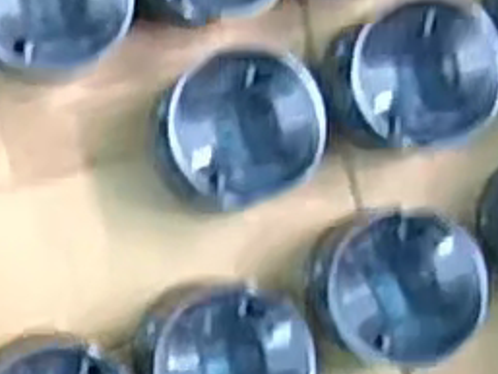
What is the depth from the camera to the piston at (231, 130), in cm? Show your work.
Edges: (156, 128), (327, 128)
Physical size parallel to the image plane ≈ 9.9 cm
Size in the image = 327 - 156 = 171 px
Focal length ≈ 1190 px
Distance = focal length × physical size / size in the image = 1190 × 9.9 / 171 = 68.9 cm
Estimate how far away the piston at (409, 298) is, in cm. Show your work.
Edges: (307, 288), (489, 288)
Physical size parallel to the image plane ≈ 10.7 cm
Size in the image = 489 - 307 = 182 px
Distance = focal length × physical size / size in the image = 1190 × 10.7 / 182 = 70.0 cm
